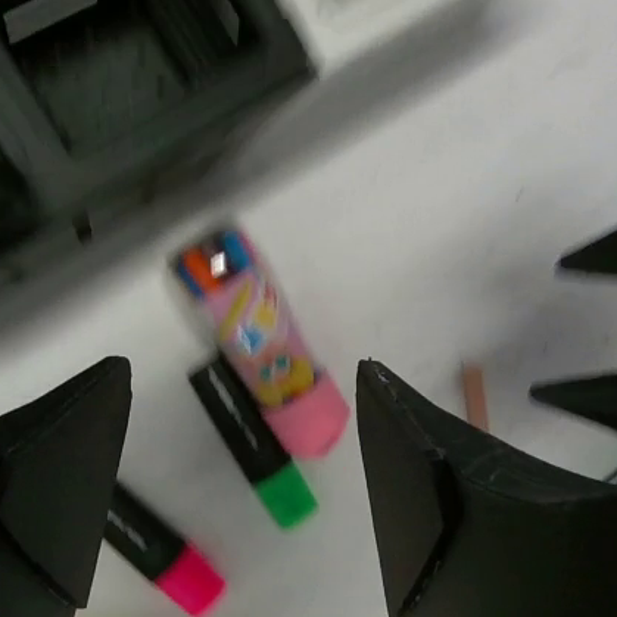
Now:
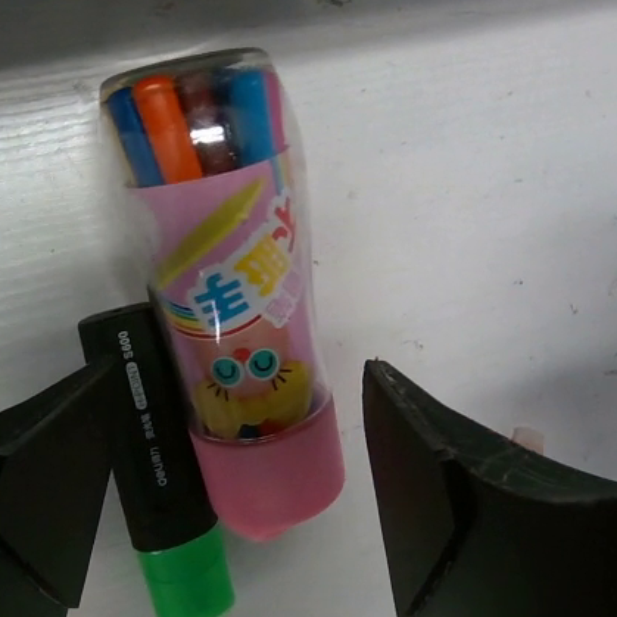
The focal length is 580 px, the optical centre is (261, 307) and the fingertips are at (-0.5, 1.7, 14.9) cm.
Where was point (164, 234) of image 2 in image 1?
[215, 319]
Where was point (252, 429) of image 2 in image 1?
[287, 397]
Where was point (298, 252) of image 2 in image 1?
[280, 303]
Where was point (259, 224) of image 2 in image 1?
[256, 298]
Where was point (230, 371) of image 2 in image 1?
[268, 372]
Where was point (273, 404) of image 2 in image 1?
[293, 381]
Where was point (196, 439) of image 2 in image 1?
[265, 416]
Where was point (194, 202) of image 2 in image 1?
[223, 299]
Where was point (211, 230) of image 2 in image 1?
[235, 309]
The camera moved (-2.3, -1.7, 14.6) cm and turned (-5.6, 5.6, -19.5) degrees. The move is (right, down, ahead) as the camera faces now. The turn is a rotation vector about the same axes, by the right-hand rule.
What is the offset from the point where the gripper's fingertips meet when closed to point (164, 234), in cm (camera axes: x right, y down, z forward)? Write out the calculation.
Same point in image 1: (215, 319)
Lens distortion: small
With the camera's turn undone = (215, 319) rotated by (5.6, -5.6, 19.5) degrees = (166, 237)
Shift in y = 237 - 234 = 3 px, too small to triangulate
Depth ≈ 13.4 cm
Right of the camera = (x - centre x) × depth / focal length = (164 - 261) × 13.4 / 580 = -2.2 cm
Down from the camera = (y - centre y) × depth / focal length = (234 - 307) × 13.4 / 580 = -1.7 cm
Offset = (right, down, depth) - fingertips = (-2.2, -1.7, 13.4) - (-0.5, 1.7, 14.9) = (-1.7, -3.4, -1.5) cm
Between the fingers? no
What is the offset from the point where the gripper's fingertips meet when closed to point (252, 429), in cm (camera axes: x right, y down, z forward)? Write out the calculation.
Same point in image 1: (287, 397)
Lens distortion: small
With the camera's turn undone = (287, 397) rotated by (5.6, -5.6, 19.5) degrees = (210, 335)
Shift in y = 335 - 429 = -94 px
Pixels from centre = 335 - 307 = 28 px
Depth = (focal length × move down - pixels from centre × move ahead) / shift = (580 × (-1.7) - 28 × 14.6) / (-94) = (-986 - 408.8) / (-94) = -1394.8 / (-94) = 14.8 cm
Right of the camera = (x - centre x) × depth / focal length = (252 - 261) × 14.8 / 580 = -0.2 cm
Down from the camera = (y - centre y) × depth / focal length = (429 - 307) × 14.8 / 580 = 3.1 cm
Offset = (right, down, depth) - fingertips = (-0.2, 3.1, 14.8) - (-0.5, 1.7, 14.9) = (0.3, 1.4, -0.1) cm
Between the fingers? yes
